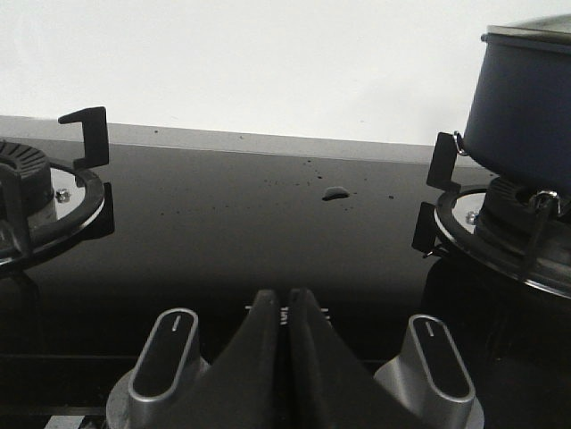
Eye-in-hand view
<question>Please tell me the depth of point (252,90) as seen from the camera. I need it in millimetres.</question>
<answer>537 millimeters</answer>
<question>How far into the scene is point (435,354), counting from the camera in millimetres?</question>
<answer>159 millimeters</answer>
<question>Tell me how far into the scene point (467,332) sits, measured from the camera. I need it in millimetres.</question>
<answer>238 millimeters</answer>
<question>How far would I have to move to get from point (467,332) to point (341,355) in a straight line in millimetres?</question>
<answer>185 millimeters</answer>
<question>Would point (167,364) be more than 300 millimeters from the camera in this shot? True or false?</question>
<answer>false</answer>
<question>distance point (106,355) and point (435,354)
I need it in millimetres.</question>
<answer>143 millimeters</answer>
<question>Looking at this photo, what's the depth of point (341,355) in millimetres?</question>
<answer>81 millimeters</answer>
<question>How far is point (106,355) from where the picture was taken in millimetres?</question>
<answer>202 millimeters</answer>
